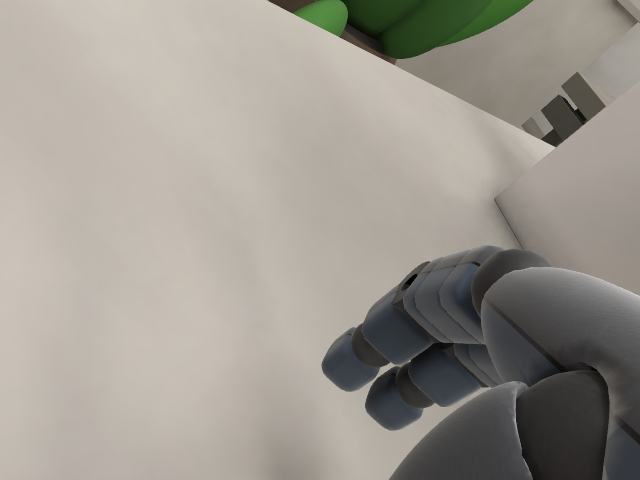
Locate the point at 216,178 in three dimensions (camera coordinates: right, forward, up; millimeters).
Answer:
(-54, 288, 32)

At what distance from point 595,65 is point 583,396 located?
14.587 feet

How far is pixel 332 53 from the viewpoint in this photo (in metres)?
0.488

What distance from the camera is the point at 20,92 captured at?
242 mm

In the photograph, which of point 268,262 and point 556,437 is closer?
point 556,437

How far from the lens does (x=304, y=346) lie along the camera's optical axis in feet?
0.832

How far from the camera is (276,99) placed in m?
0.377

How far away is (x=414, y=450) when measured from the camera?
0.258 ft

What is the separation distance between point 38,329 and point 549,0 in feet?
10.343

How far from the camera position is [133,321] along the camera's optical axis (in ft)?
0.683

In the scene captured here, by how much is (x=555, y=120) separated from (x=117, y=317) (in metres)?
2.005

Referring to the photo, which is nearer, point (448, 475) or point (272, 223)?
point (448, 475)

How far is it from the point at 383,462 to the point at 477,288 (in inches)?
5.99

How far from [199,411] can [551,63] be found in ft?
11.338

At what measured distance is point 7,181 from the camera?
0.212 meters

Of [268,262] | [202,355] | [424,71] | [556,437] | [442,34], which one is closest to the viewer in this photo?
[556,437]

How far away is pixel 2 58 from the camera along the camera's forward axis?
0.248 m

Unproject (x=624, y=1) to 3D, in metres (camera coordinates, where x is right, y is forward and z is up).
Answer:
(1.591, 2.895, 1.246)

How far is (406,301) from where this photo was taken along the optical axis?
0.146 m

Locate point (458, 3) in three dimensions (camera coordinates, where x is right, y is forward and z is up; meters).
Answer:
(0.408, 1.632, 0.697)

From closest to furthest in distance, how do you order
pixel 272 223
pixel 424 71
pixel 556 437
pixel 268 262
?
pixel 556 437 < pixel 268 262 < pixel 272 223 < pixel 424 71

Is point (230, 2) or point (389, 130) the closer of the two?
point (230, 2)

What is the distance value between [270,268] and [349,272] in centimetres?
5.5
